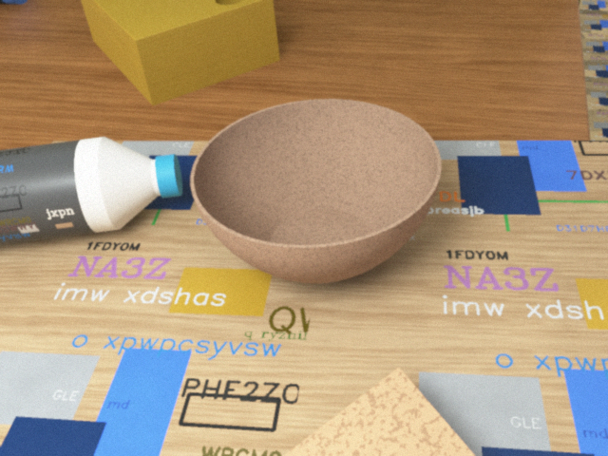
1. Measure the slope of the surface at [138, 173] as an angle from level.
Approximately 51 degrees.
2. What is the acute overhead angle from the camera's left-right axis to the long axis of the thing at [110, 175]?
Approximately 6 degrees.
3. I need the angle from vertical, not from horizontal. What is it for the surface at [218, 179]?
Approximately 23 degrees.
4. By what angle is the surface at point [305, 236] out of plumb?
Approximately 90 degrees.
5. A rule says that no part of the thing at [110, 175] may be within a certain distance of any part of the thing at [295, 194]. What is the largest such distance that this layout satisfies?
Approximately 3.2 cm.
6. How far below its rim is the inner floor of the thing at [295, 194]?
Approximately 6.7 cm.
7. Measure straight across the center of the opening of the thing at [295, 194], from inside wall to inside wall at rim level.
Approximately 15.0 cm.
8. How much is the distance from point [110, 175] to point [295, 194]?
Approximately 12.9 cm.
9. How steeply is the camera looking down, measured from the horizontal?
Approximately 41 degrees.
